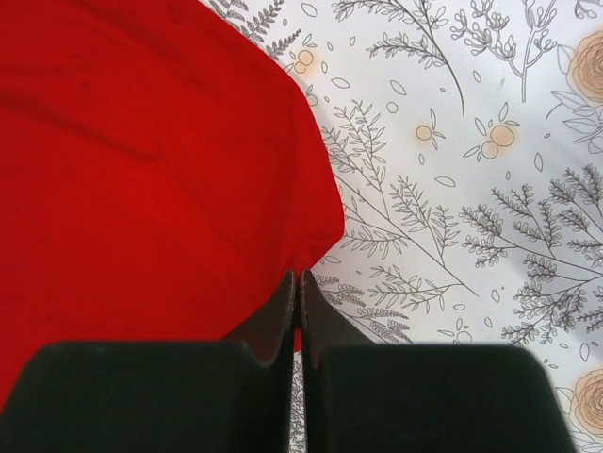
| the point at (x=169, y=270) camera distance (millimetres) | 214 |
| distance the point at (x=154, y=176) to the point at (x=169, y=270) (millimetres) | 54 |
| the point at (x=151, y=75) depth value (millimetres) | 209 |
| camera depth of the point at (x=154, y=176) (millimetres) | 211 |
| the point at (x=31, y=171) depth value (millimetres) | 219 |
